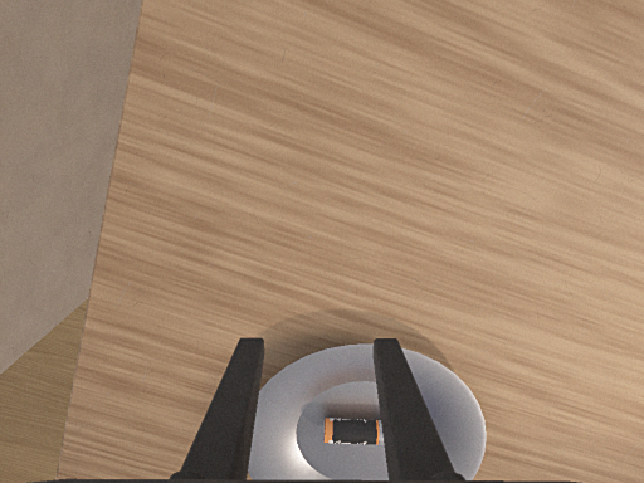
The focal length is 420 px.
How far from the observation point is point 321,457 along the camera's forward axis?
0.278 metres

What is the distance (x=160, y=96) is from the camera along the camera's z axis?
0.672 feet

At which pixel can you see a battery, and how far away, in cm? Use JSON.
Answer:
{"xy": [352, 432], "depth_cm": 25.4}

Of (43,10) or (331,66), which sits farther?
(43,10)

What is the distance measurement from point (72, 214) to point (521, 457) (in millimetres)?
899

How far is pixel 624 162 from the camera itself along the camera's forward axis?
0.214 meters

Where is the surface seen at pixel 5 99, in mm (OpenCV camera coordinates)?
(-440, -197, 578)

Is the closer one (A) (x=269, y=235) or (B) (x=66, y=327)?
(A) (x=269, y=235)

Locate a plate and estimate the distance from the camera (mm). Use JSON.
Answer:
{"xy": [354, 396], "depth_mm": 261}

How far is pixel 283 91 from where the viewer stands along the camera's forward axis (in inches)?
8.01

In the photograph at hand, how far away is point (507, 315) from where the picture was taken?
9.62 inches

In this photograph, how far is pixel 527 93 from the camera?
0.665ft

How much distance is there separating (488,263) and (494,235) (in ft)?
0.054

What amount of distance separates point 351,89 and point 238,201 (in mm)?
82

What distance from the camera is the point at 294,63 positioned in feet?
0.653

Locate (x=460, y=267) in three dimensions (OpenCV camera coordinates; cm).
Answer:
(7.8, 1.5, 23.4)

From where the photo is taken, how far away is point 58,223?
0.822 m

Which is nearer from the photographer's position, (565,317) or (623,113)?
(623,113)

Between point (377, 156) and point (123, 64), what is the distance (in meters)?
0.855
